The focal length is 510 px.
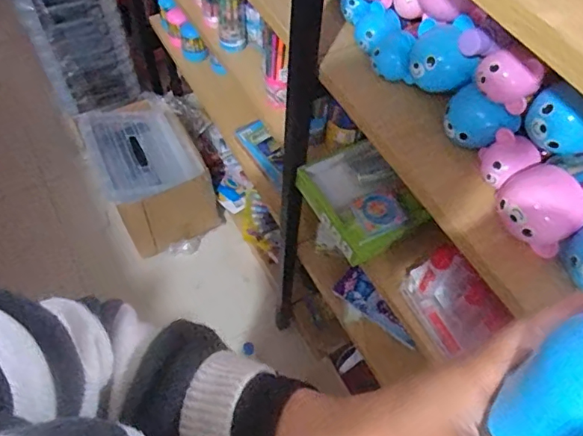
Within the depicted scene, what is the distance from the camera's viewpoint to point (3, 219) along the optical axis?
180.2 centimetres

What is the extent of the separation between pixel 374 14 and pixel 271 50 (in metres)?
0.239

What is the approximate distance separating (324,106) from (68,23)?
32.94 inches

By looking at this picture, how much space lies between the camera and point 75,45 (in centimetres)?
134.7

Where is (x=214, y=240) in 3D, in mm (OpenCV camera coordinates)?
(-229, 65, 1513)

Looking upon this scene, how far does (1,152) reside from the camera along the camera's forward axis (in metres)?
1.754

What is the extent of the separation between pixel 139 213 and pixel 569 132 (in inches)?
42.81

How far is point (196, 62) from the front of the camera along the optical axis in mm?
1322

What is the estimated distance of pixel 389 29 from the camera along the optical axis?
64.1 centimetres

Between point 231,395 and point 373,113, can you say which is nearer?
point 231,395

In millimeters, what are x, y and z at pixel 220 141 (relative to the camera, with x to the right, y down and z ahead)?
(-212, -228, 1517)

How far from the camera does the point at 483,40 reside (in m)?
0.534

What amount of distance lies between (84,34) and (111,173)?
365 mm

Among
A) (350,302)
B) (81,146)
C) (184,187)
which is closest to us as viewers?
(350,302)

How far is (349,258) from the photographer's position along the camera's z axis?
30.95 inches

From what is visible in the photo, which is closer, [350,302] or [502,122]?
[502,122]

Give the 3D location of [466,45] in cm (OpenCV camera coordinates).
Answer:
(18.7, -18.5, 54.4)

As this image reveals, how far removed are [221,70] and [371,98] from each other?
2.504 ft

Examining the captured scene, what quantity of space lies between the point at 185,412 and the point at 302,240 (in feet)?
2.532

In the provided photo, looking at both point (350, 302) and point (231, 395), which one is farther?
point (350, 302)

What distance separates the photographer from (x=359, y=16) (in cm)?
68.6

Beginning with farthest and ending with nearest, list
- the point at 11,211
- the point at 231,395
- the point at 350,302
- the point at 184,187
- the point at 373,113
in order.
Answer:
the point at 11,211 > the point at 184,187 > the point at 350,302 > the point at 373,113 > the point at 231,395

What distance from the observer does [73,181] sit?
1.680 m
